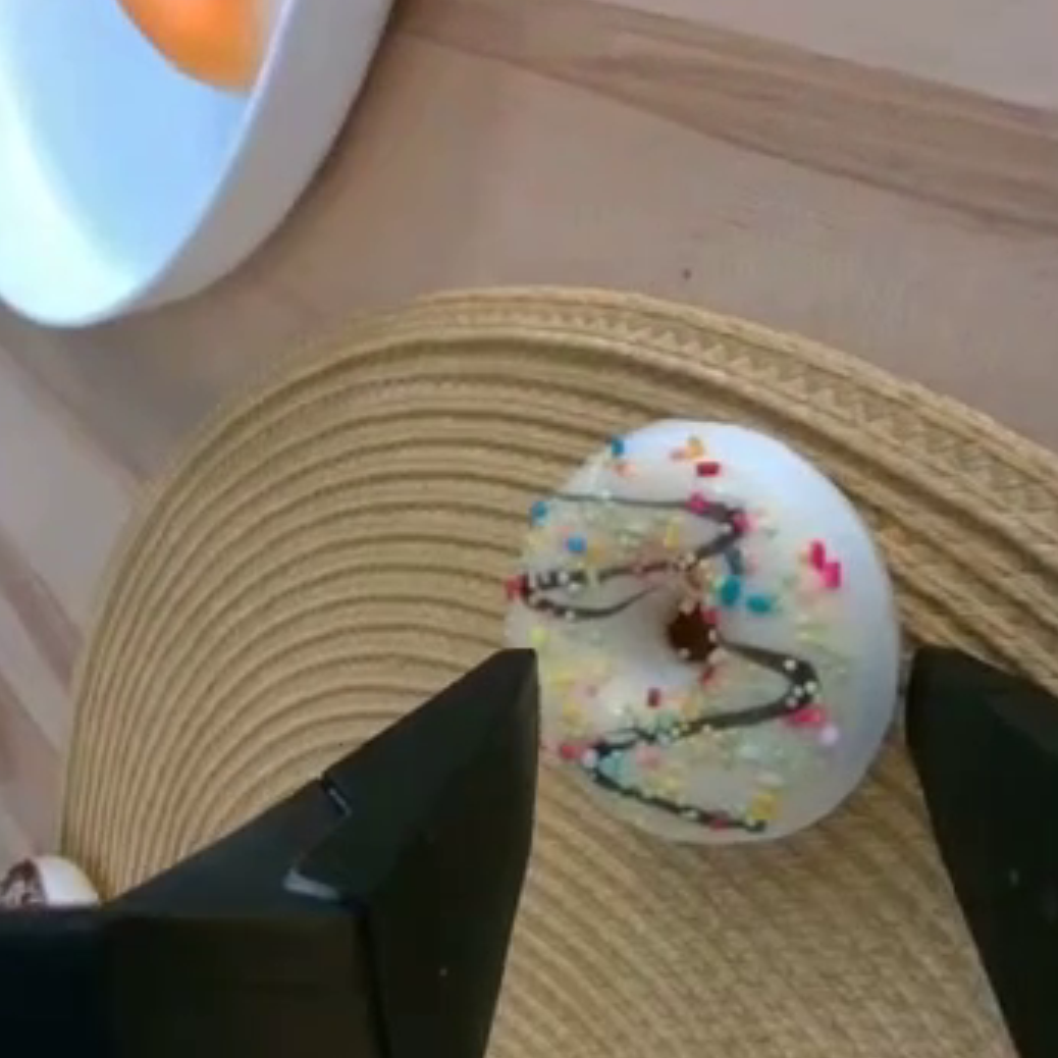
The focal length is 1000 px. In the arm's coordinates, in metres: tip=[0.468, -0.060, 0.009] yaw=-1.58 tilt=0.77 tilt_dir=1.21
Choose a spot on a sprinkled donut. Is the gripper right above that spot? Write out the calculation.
Sprinkled donut: pixel (704, 619)
Where the gripper would land: (750, 702)
Offset right in the picture ~ -0.001 m
Offset up in the picture ~ 0.010 m
Picture right, in the arm's axes = (cos(yaw), sin(yaw)) = (cos(-1.58), sin(-1.58)) = (-0.009, -1.000)
Picture up, in the arm's axes = (-sin(yaw), cos(yaw)) = (1.000, -0.009)
Move = offset right * picture right + offset up * picture up = -0.001 * (-0.009, -1.000) + 0.010 * (1.000, -0.009) = (0.010, 0.001) m
Target = tip + move = (0.468, -0.060) + (0.010, 0.001) = (0.478, -0.059) m
Distance to move = sqrt(0.010**2 + 0.001**2) = 0.010 m
Lined up (within 0.02 m)? 0.010 < 0.02, so yes
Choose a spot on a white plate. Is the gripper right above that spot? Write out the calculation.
White plate: pixel (120, 172)
Where the gripper would land: (750, 702)
Offset right in the picture ~ -0.178 m
Offset up in the picture ~ 0.085 m
Picture right, in the arm's axes = (cos(yaw), sin(yaw)) = (cos(-1.58), sin(-1.58)) = (-0.009, -1.000)
Picture up, in the arm's axes = (-sin(yaw), cos(yaw)) = (1.000, -0.009)
Move = offset right * picture right + offset up * picture up = -0.178 * (-0.009, -1.000) + 0.085 * (1.000, -0.009) = (0.087, 0.177) m
Target = tip + move = (0.468, -0.060) + (0.087, 0.177) = (0.555, 0.117) m
Distance to move = sqrt(0.087**2 + 0.177**2) = 0.197 m
Lined up (within 0.02 m)? 0.197 >= 0.02, so no
